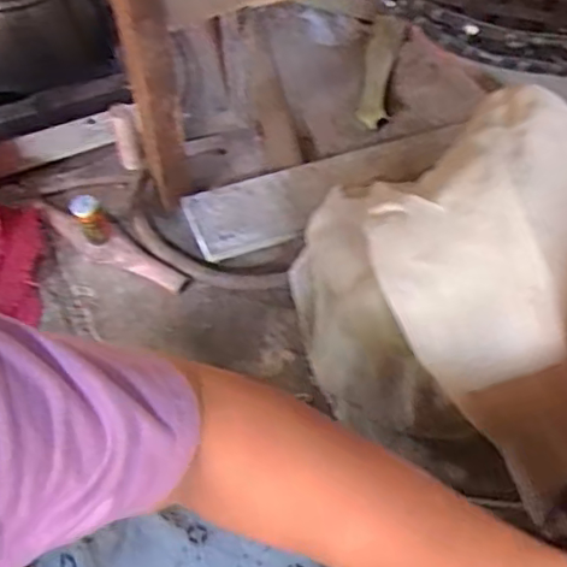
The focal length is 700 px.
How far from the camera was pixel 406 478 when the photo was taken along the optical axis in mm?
346

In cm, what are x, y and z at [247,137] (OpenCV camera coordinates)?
(-6.2, -25.1, 120.5)

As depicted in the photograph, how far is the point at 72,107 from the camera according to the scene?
102.7 cm

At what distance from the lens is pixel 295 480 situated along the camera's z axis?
1.125ft

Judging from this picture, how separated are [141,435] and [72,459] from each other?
0.036 meters

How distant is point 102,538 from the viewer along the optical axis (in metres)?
0.502

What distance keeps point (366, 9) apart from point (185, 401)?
4.365ft

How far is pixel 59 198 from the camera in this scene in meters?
1.115

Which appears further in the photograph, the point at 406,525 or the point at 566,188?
the point at 566,188

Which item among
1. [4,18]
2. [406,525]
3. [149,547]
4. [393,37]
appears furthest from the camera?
[393,37]

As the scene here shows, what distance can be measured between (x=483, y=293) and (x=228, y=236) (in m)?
0.532

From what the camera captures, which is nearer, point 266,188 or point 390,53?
point 266,188

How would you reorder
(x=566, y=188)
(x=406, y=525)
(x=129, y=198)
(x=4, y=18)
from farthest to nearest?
(x=129, y=198) > (x=4, y=18) > (x=566, y=188) > (x=406, y=525)

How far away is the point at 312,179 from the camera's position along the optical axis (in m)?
1.095

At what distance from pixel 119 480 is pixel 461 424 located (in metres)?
0.458

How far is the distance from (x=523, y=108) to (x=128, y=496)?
1.515 feet

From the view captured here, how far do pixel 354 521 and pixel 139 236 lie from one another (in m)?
0.755

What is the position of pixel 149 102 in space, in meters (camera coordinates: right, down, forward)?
(-0.175, -0.237, 0.920)

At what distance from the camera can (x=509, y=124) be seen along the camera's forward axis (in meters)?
0.600

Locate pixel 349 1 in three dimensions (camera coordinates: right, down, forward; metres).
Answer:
(0.143, -0.606, 1.494)

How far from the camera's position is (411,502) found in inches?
12.97

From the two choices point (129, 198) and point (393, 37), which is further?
point (393, 37)

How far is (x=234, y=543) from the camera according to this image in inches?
19.51
